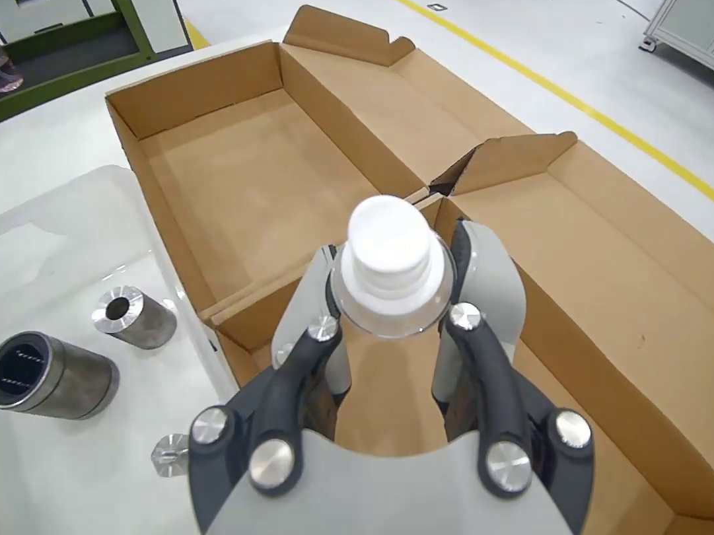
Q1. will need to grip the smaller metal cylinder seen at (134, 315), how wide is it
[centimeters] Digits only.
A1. 3.9

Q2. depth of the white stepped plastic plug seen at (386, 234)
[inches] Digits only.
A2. 3.3

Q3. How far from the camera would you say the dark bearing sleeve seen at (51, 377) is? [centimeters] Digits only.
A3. 19.4

